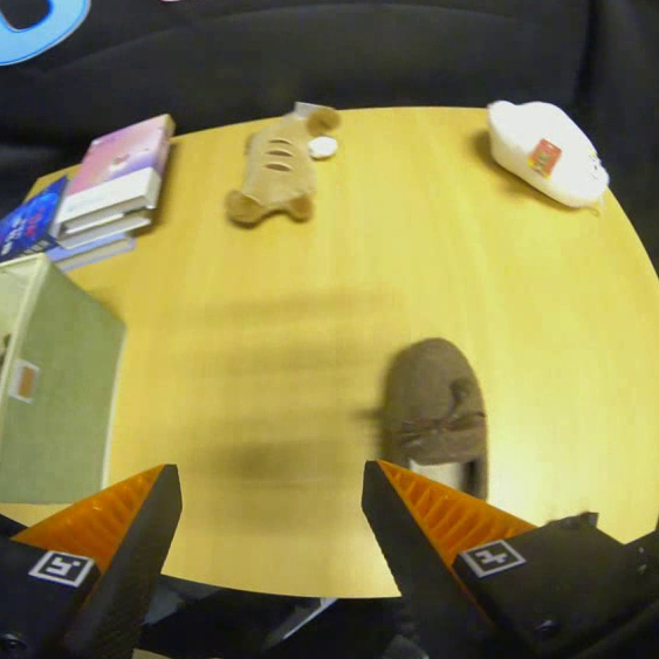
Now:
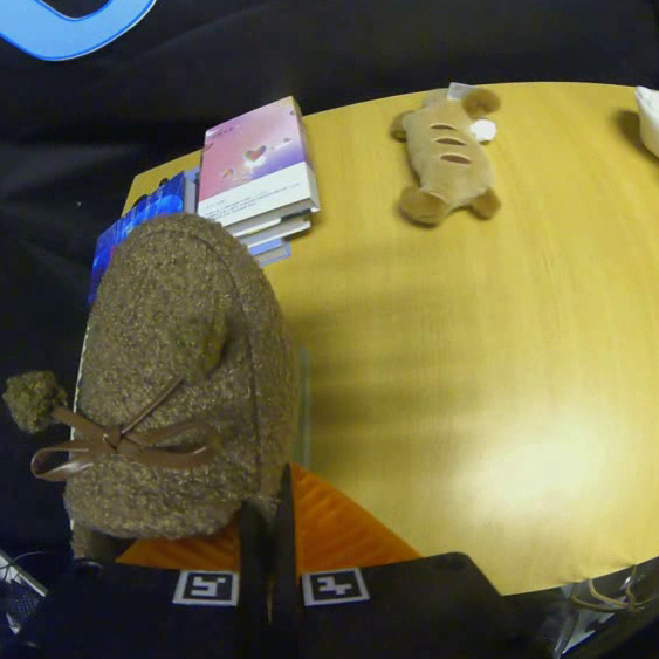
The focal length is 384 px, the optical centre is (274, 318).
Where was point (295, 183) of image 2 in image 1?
[139, 184]
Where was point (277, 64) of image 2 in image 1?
[169, 84]
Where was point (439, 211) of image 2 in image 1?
[253, 211]
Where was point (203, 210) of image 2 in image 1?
[66, 203]
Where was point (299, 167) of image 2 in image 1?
[145, 171]
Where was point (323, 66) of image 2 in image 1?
[207, 87]
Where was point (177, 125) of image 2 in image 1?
[80, 134]
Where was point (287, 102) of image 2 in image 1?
[162, 118]
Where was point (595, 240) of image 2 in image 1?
[410, 242]
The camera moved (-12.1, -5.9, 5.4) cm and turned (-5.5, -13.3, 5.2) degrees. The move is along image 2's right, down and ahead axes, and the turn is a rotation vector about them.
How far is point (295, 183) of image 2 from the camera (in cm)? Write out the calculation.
Same point in image 1: (139, 184)
Lens distortion: too large to triangulate
Estimated depth ≈ 42.6 cm
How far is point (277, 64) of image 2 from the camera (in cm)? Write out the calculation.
Same point in image 1: (169, 84)
Lens distortion: too large to triangulate
Estimated depth ≈ 53.4 cm
